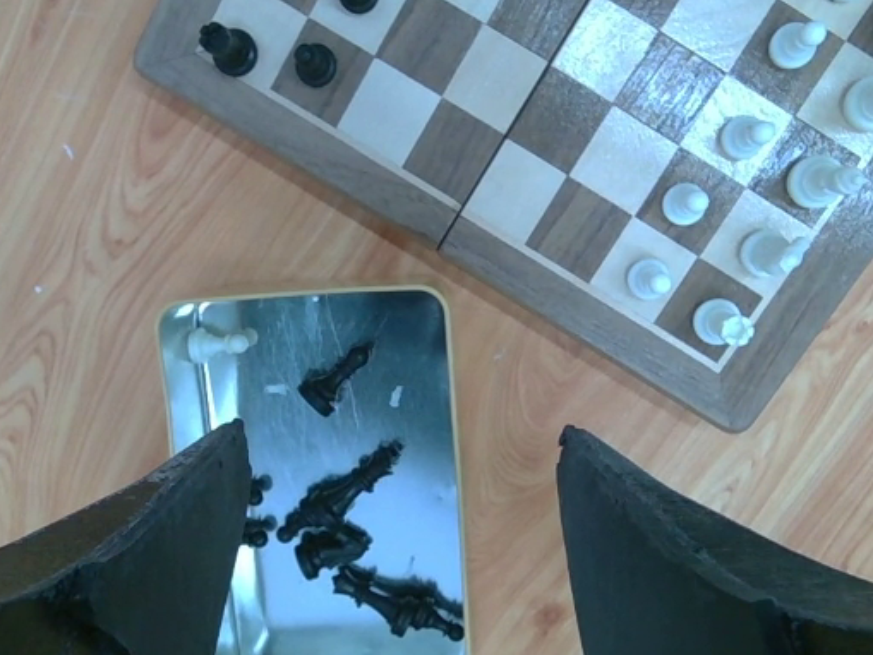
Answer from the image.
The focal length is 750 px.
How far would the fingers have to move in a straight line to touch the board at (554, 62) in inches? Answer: about 7.4 in
